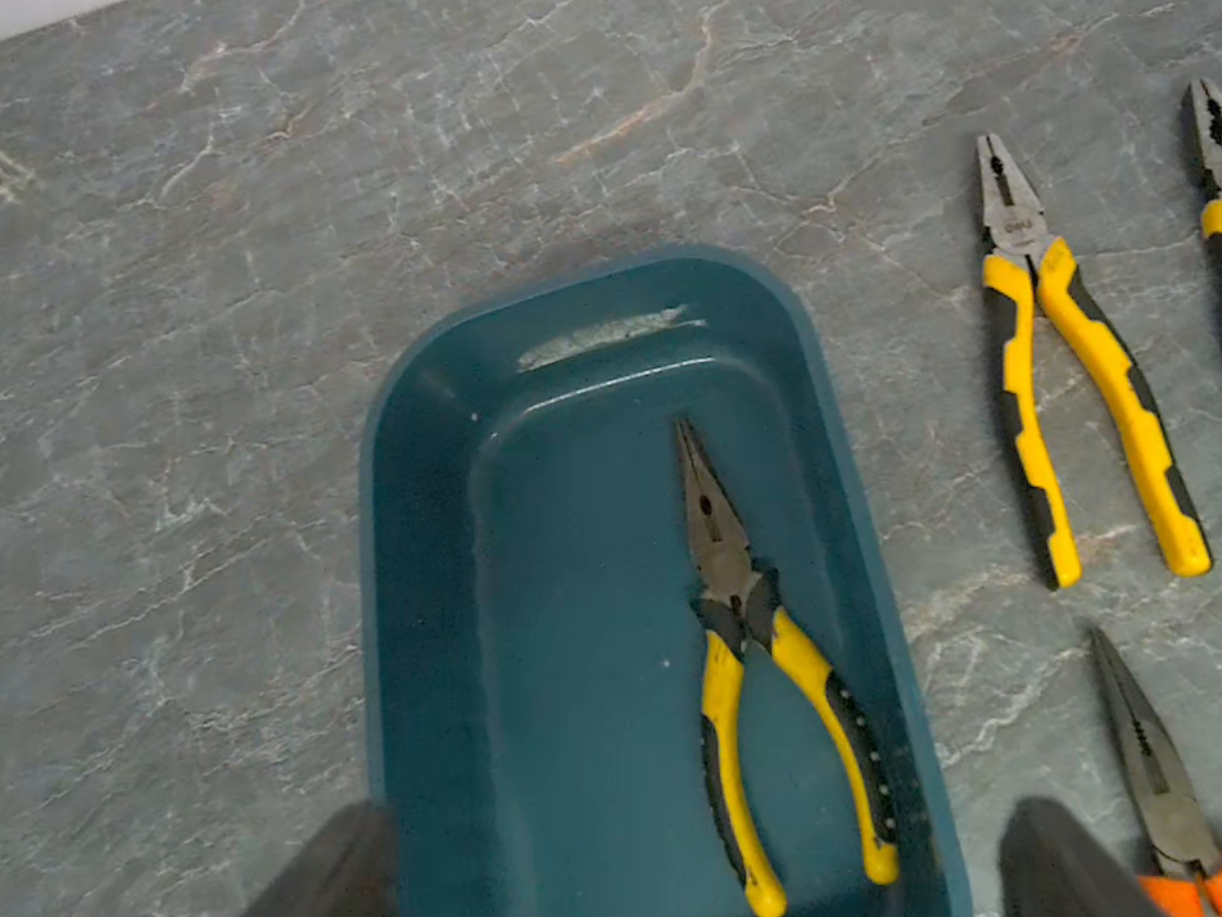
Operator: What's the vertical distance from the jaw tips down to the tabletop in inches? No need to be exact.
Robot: 9 inches
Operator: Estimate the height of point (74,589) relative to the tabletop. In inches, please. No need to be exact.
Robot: 0 inches
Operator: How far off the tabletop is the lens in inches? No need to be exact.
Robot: 13 inches
